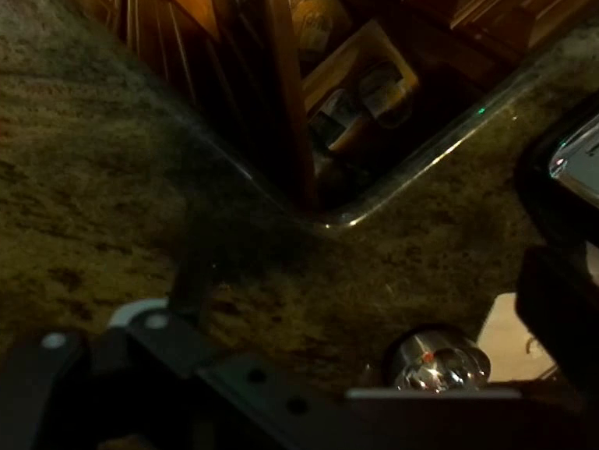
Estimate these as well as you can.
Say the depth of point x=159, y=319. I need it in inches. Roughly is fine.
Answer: Point x=159, y=319 sits about 4 inches away.
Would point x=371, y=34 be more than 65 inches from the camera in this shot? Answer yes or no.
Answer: no
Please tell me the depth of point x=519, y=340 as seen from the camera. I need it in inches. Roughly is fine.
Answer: I'd say 30 inches.
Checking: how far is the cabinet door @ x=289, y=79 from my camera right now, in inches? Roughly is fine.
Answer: Depth: 22 inches.
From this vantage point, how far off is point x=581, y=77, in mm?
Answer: Around 572 millimeters.
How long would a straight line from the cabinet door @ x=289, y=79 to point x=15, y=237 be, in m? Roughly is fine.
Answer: ~0.30 meters
